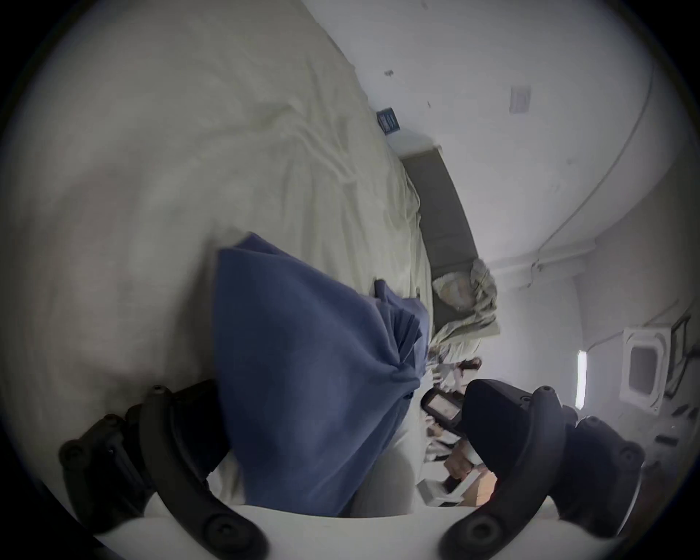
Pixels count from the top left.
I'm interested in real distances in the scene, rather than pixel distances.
Going straight from the spot at pixel (494,265) to the spot at pixel (215,170) covers 5.6 m.
Measured from the camera, the spot at pixel (494,265) is 4.3 m away.
The spot at pixel (403,156) appears at a camera distance of 1.2 m.
